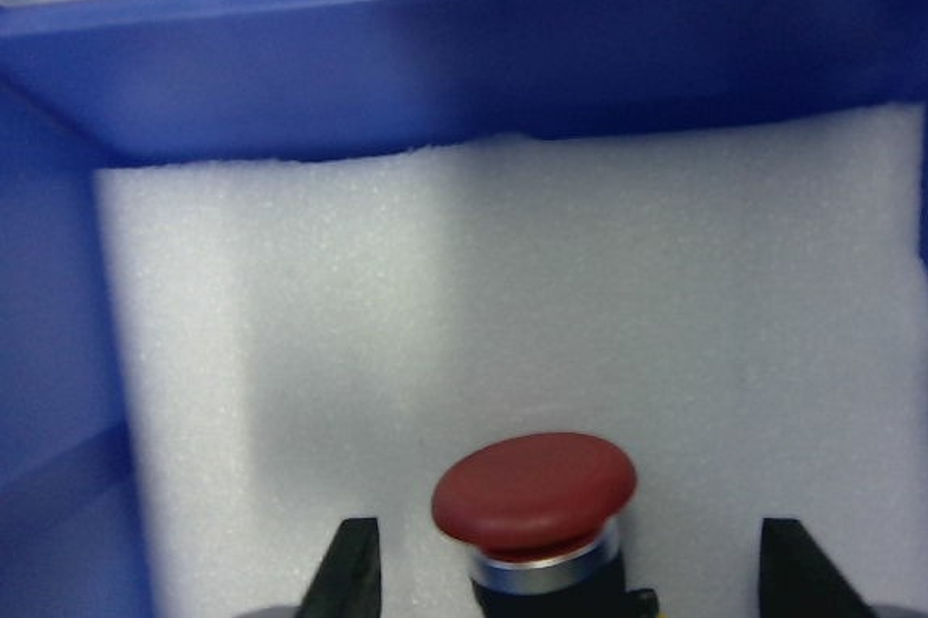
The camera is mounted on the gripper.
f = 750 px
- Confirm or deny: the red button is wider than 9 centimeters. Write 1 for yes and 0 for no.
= 0
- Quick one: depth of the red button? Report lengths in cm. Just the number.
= 12.9
